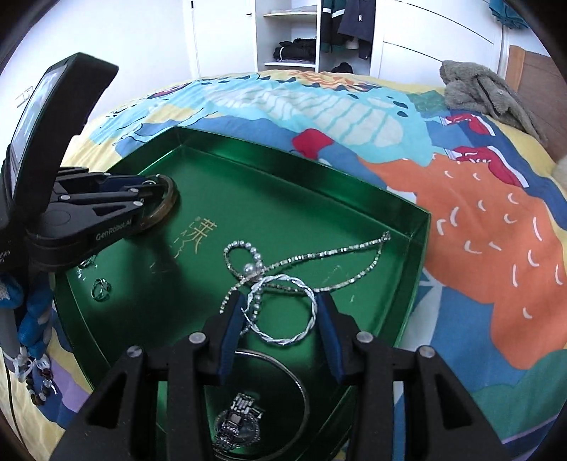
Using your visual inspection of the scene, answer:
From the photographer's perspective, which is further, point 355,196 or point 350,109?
point 350,109

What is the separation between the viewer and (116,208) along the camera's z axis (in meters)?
0.11

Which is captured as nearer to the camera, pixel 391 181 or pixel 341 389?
pixel 341 389

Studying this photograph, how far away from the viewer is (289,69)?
3.773 ft

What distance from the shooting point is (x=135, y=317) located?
4.65 inches

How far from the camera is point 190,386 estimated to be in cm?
4.9

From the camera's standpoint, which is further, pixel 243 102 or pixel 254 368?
pixel 243 102

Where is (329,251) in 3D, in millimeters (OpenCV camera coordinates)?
(33, 9, 146)

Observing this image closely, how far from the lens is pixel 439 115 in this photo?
31.9 cm

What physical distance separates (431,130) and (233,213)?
0.37 metres

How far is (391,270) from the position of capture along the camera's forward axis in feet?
0.44

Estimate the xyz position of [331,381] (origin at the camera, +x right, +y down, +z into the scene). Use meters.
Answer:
(0.028, 0.077, 0.097)

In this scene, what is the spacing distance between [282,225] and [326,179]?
0.05m

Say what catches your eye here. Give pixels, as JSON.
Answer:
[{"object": "twisted silver bangle", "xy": [284, 309]}, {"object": "chain necklace", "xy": [330, 253]}]

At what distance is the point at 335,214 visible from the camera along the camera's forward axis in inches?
6.61

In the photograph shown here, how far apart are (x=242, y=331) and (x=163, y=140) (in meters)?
0.25

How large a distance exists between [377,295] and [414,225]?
2.42 inches

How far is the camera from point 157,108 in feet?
1.35
